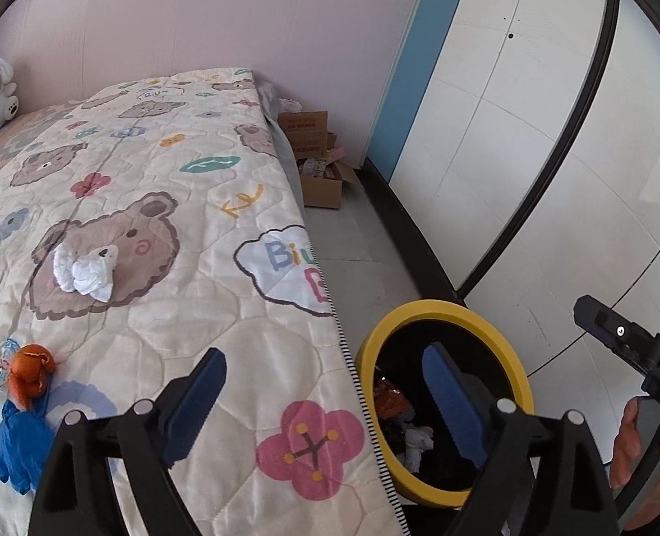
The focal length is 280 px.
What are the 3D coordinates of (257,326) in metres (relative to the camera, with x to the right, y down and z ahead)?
(-0.066, 0.053, 0.245)

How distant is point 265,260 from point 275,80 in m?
1.379

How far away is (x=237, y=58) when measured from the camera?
1.077 m

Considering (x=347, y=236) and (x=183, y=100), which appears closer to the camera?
(x=183, y=100)

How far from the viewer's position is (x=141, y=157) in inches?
16.44

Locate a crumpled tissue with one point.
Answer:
[84,272]

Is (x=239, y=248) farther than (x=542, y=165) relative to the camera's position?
No

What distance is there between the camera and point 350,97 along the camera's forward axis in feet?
4.520

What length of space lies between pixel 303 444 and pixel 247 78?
1.388 m

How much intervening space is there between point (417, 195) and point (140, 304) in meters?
1.170

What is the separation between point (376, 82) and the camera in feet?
4.340

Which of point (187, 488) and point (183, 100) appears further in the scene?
point (183, 100)

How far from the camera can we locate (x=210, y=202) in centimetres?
35.5

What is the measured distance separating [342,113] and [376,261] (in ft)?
2.972

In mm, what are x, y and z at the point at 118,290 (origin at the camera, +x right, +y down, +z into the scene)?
(-215, 21, 222)

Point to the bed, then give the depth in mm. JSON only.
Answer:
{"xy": [216, 221], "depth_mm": 329}

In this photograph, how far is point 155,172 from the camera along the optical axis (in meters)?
0.382

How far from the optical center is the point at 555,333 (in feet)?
1.800

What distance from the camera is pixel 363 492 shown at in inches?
6.30
